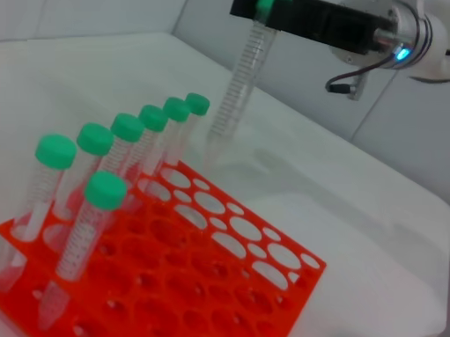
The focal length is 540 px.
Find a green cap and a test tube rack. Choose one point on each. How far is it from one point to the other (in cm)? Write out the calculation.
Green cap: at (55, 151), depth ~ 29.1 cm
Test tube rack: at (188, 272), depth ~ 35.7 cm
Difference across the image ~ 11.1 cm
Depth difference = 35.7 - 29.1 = 6.6 cm
Straight-line distance = sqrt(difference across the image**2 + depth difference**2) = sqrt(11.1**2 + 6.6**2) = 12.9 cm
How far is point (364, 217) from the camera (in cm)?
69.6
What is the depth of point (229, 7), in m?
1.008
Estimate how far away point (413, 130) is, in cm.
91.3
